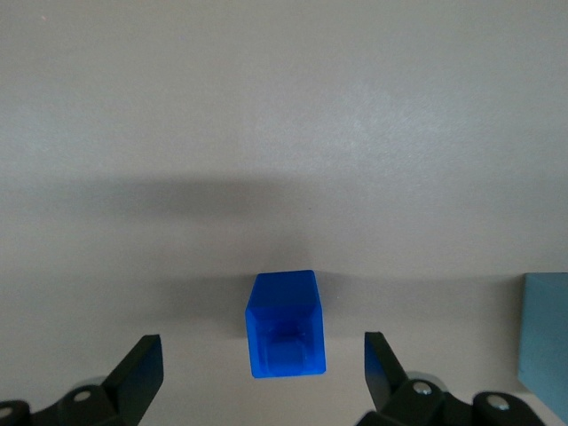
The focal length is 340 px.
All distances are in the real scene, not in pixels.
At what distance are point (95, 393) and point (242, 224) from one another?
172 millimetres

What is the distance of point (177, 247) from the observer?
10.52 inches

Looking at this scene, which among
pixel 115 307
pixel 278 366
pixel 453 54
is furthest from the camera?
pixel 115 307

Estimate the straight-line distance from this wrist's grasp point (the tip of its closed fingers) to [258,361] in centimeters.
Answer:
5.9

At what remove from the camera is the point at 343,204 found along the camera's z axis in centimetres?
26.1

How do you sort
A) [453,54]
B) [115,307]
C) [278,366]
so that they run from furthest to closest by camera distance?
[115,307] > [453,54] > [278,366]

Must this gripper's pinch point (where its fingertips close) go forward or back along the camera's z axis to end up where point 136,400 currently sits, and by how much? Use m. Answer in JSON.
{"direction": "back", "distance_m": 0.039}

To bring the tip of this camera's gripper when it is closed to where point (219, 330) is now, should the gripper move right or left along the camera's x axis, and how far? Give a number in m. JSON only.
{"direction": "left", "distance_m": 0.046}

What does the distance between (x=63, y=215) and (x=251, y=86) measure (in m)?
0.177

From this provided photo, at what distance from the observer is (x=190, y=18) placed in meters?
0.244

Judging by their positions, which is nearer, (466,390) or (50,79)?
(50,79)

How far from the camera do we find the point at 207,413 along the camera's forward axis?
286 millimetres

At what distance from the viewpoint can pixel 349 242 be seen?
26.5cm

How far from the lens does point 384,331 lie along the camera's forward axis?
0.275 m

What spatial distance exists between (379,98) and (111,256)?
0.239m

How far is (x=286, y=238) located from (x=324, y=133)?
84 mm

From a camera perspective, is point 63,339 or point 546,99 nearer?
point 546,99

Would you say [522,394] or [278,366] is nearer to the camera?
[278,366]

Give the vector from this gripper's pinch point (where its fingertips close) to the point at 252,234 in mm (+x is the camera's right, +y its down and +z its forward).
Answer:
(-18, -37, 110)

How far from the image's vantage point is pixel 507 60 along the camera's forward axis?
246mm

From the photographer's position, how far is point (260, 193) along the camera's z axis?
261mm

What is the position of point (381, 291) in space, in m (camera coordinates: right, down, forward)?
(0.074, 0.062, 0.270)

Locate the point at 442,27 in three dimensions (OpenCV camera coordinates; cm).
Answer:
(11.1, -13.4, 24.3)

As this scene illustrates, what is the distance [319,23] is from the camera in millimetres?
244

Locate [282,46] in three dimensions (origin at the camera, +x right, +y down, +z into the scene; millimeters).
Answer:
(-4, -121, 247)

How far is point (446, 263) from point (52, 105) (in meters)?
0.324

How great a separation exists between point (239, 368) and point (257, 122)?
0.198m
